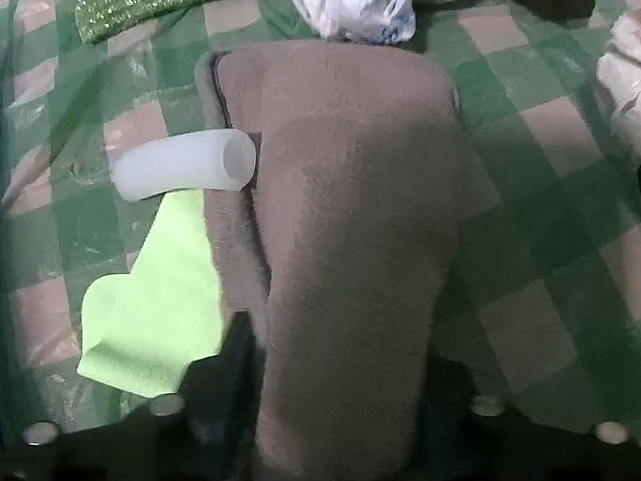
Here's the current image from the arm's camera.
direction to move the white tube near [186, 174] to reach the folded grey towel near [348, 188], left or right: right
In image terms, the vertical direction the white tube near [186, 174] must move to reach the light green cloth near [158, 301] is down.
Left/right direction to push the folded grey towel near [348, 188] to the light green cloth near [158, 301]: left.
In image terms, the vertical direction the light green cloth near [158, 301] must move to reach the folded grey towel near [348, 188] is up.
